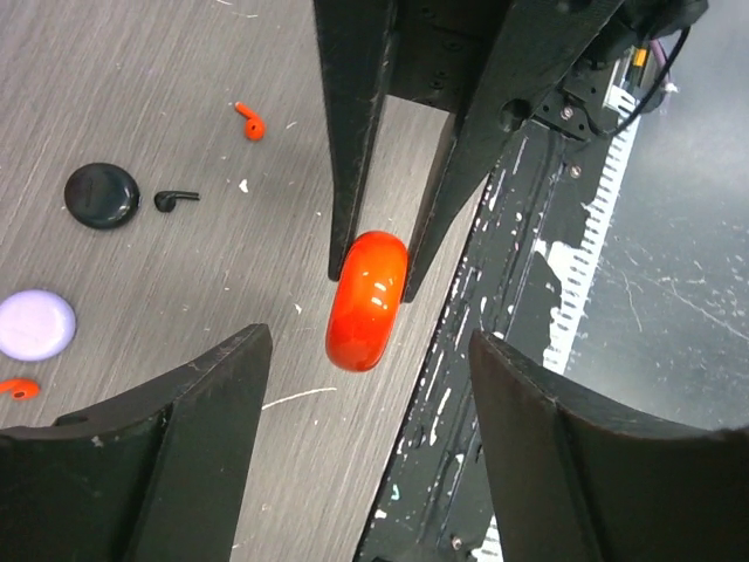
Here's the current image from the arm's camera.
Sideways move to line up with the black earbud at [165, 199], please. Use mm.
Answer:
155 mm to the left
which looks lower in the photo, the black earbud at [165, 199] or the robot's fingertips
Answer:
the robot's fingertips
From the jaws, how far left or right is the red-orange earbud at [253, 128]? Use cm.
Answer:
9.6 cm to the left
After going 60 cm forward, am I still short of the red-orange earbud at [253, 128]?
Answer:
no
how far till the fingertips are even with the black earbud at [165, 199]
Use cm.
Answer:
18.2 cm
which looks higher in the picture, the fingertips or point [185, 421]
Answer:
the fingertips
